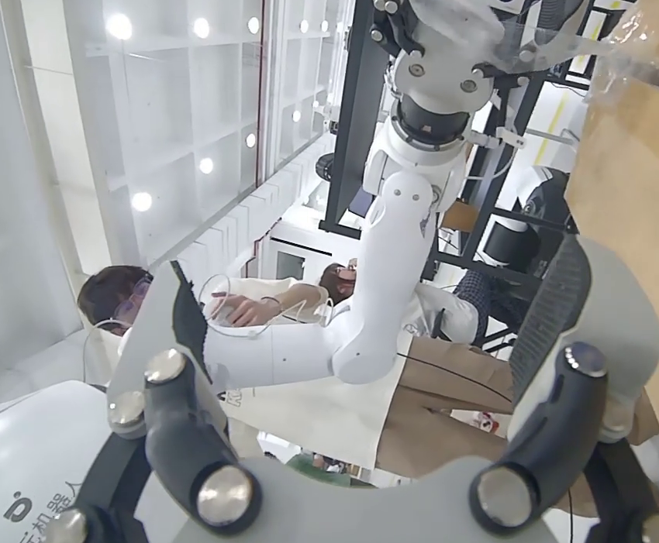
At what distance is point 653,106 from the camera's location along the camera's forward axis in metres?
0.200

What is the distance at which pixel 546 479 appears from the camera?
60 millimetres

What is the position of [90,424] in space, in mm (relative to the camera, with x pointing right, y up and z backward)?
(-231, -148, -409)

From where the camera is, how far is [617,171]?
235mm

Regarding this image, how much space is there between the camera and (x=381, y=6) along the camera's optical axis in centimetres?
21.4

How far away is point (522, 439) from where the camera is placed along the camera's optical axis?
6.6 centimetres

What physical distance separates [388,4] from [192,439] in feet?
0.800

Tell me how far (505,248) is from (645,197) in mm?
1315

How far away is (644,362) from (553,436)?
2.5 cm

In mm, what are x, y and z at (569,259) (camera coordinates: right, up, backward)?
(58, 1, -86)

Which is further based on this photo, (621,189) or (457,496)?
(621,189)

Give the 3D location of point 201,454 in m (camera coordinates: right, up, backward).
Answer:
(-0.021, -0.031, -0.071)

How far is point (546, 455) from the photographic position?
6.2 centimetres

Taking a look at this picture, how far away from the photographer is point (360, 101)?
0.707 meters

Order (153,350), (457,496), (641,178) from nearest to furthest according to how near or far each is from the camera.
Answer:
(457,496) → (153,350) → (641,178)

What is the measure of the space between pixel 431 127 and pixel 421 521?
0.952ft

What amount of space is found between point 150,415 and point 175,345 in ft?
0.058

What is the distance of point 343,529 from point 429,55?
265 mm

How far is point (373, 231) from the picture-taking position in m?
0.426

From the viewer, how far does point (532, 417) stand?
0.226 feet

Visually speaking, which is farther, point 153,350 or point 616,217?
point 616,217

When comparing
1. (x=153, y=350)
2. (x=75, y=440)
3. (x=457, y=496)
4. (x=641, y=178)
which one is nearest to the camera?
(x=457, y=496)

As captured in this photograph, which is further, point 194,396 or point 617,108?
point 617,108
